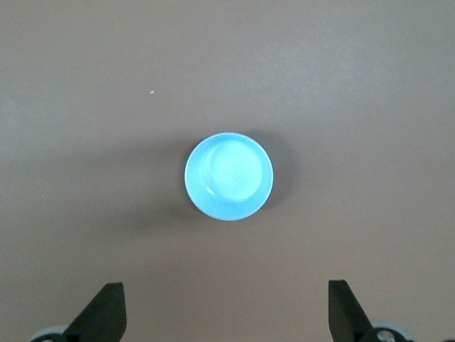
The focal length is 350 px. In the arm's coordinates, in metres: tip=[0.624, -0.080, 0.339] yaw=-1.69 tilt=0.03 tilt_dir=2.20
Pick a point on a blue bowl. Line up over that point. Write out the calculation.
Blue bowl: pixel (228, 173)
Going straight down, the gripper lands at: (245, 170)
Gap right in the picture: about -0.026 m
Gap up in the picture: about -0.005 m
Picture right, in the arm's axes = (cos(yaw), sin(yaw)) = (cos(-1.69), sin(-1.69)) = (-0.119, -0.993)
Picture up, in the arm's axes = (-sin(yaw), cos(yaw)) = (0.993, -0.119)
Move = gap right * picture right + gap up * picture up = -0.026 * (-0.119, -0.993) + (-0.005) * (0.993, -0.119) = (-0.002, 0.026) m
Target = tip + move = (0.624, -0.080) + (-0.002, 0.026) = (0.622, -0.054) m
Length of the move = sqrt((-0.002)^2 + 0.026^2) = 0.026 m
Lined up before the move (within 0.02 m)? 0.026 >= 0.02, so no
